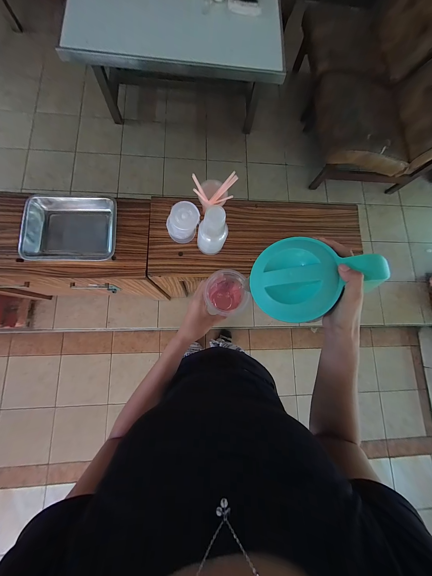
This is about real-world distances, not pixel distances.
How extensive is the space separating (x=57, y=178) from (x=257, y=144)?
1397mm

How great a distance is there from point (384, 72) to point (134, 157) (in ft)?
5.835

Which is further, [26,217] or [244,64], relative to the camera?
[244,64]

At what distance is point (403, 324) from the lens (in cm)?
135.1

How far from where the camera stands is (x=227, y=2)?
3.676ft

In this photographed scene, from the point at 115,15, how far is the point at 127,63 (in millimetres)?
175

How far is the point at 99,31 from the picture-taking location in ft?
3.568

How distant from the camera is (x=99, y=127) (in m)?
1.418

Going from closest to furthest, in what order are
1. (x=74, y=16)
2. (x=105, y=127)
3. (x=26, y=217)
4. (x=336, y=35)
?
1. (x=26, y=217)
2. (x=74, y=16)
3. (x=336, y=35)
4. (x=105, y=127)

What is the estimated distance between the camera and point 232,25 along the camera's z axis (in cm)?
118.2

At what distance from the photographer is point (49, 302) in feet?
3.753

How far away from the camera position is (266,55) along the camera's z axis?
1.222 meters

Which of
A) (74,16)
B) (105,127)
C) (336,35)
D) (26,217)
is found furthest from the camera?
(105,127)

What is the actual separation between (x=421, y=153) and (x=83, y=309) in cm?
215.4

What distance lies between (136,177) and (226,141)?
0.698 m

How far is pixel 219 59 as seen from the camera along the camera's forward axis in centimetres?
130.1

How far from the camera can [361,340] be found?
1456 mm

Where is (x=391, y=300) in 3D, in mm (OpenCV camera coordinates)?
(1239, 90, 1417)

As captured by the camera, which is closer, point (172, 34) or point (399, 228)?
point (172, 34)

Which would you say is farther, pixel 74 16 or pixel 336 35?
pixel 336 35

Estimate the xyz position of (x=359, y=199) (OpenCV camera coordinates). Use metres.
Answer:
(1.027, -0.632, 1.439)

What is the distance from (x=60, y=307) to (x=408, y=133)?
231.6cm

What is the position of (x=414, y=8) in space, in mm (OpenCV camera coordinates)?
(1139, -1599, 1149)
